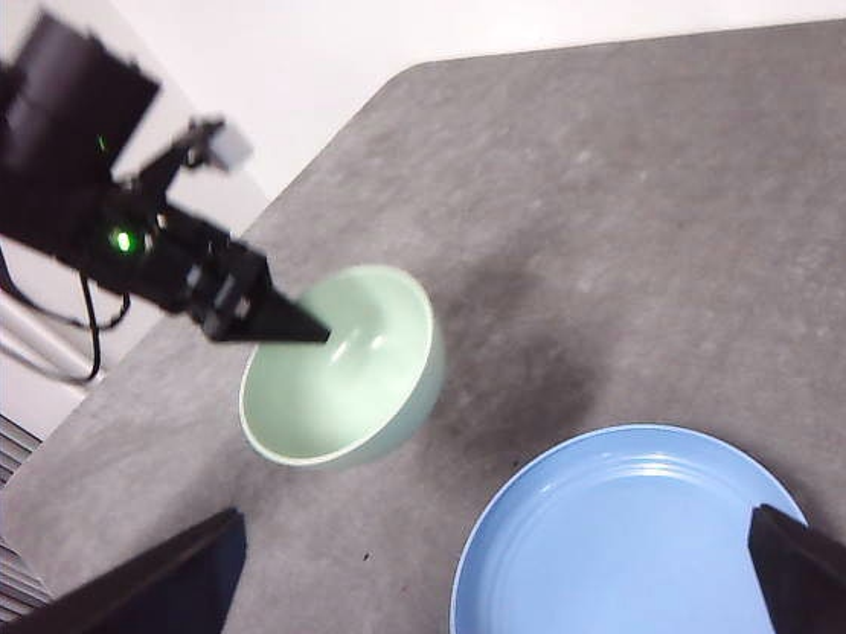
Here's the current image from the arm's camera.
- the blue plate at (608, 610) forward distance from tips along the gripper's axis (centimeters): 20.1
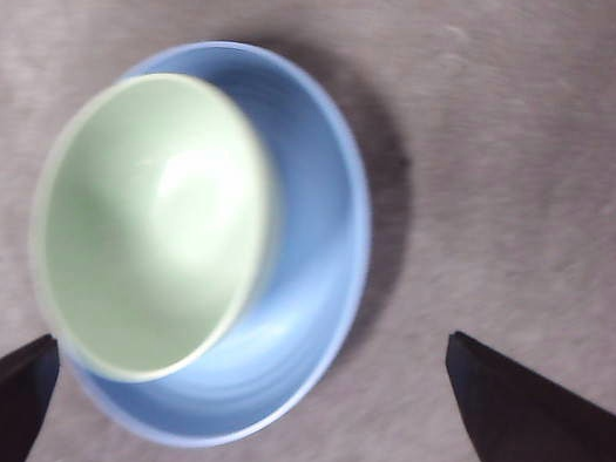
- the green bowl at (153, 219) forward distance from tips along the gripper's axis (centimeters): 17.8
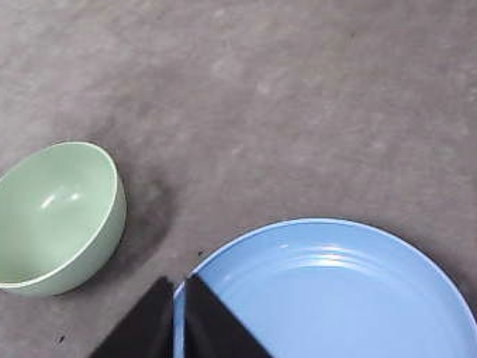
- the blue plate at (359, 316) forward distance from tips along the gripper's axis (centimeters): 22.4
